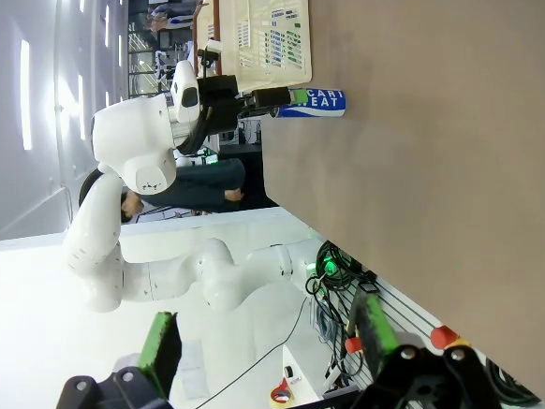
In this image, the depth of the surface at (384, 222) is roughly 20.4 in.
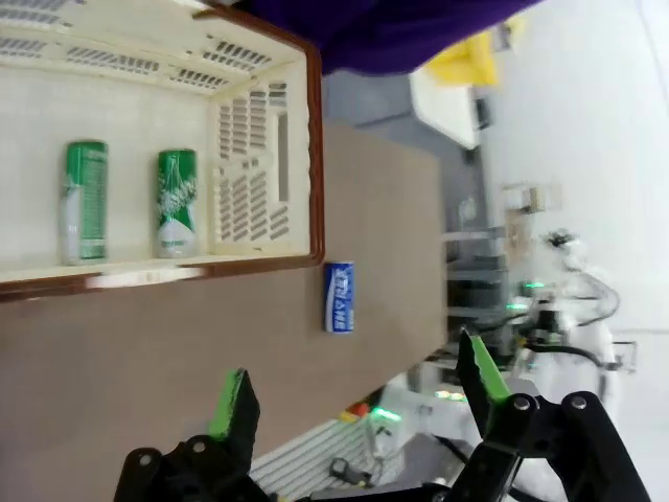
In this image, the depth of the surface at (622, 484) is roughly 2.3 in.
